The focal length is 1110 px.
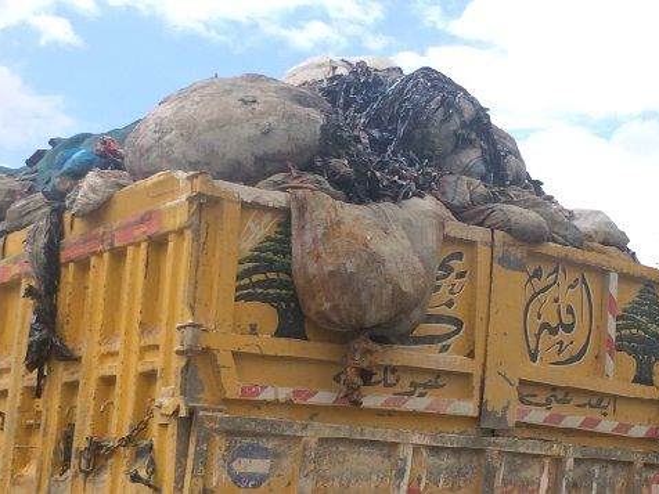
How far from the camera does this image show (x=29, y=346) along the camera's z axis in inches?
182

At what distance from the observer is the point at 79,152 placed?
512 cm

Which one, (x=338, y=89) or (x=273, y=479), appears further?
(x=338, y=89)

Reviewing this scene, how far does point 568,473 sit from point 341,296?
143 cm

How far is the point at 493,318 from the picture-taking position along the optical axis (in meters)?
4.45

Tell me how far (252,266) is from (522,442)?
4.49ft

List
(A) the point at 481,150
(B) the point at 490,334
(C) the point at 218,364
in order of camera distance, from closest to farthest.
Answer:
(C) the point at 218,364, (B) the point at 490,334, (A) the point at 481,150

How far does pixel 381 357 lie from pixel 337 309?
0.32 m

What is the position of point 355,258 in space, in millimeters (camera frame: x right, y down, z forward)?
(89, 38, 3843)

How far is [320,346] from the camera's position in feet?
13.1

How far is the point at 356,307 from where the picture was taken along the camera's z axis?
385 centimetres

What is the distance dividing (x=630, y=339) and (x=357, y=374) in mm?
1633

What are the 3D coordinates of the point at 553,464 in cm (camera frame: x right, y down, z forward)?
(92, 90, 457)

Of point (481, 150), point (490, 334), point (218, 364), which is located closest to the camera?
point (218, 364)

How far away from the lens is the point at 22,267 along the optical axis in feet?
16.3

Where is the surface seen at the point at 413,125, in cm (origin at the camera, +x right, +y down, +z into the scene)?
(41, -60, 546)

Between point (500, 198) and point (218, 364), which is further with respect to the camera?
point (500, 198)

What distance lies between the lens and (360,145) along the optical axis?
5.07 m

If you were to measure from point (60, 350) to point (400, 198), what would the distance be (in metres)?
1.51

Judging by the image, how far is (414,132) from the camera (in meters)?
5.46

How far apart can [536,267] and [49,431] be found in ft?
6.95

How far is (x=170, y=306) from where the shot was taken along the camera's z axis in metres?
3.88

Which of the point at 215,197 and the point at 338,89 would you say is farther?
the point at 338,89
